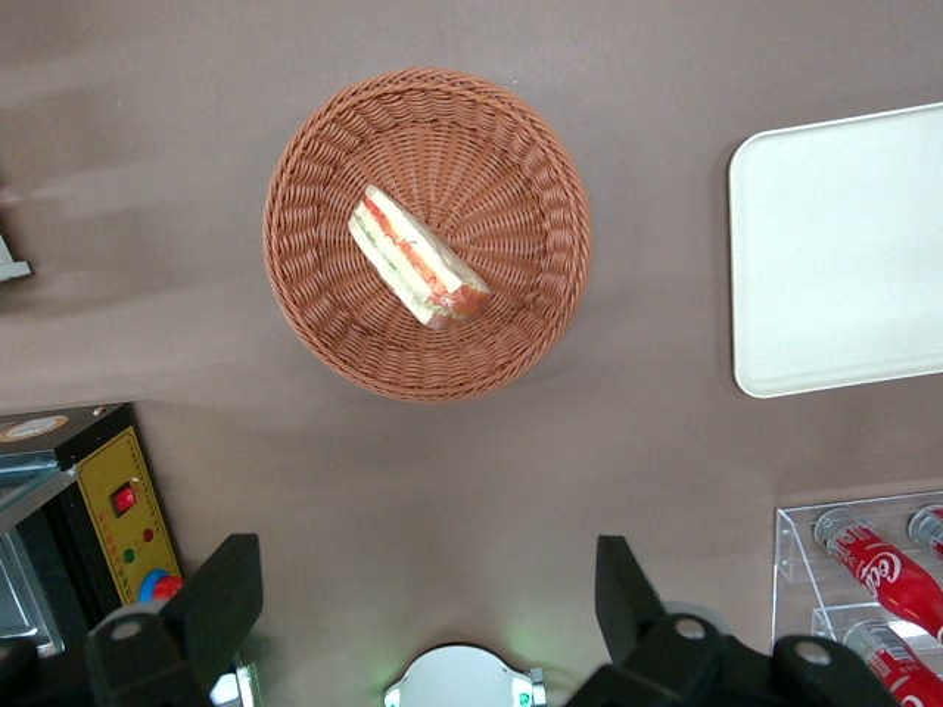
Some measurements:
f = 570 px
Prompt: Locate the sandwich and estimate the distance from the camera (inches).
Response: column 416, row 258, 18.4 inches

